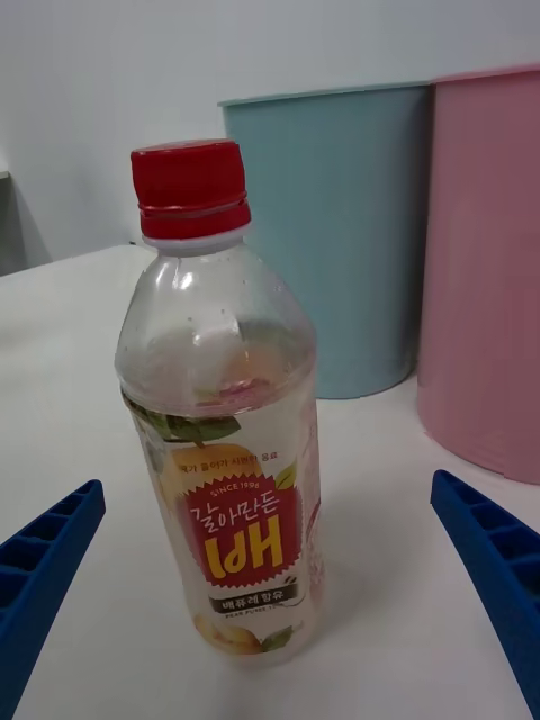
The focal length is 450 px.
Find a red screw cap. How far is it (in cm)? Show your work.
Location: (190, 190)
Opposite edges: (137, 198), (244, 183)
Size in the image = √((244 − 137)² + (198 − 183)²) = 108 px
True size ≈ 2.9 cm
Depth = focal length × true size ÷ size in the image = 450 × 2.9 ÷ 108 = 12.1 cm
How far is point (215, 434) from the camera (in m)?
0.13
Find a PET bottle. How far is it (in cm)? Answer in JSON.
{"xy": [219, 428], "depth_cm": 12.8}
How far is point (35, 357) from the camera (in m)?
0.48
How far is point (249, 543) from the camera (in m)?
0.16
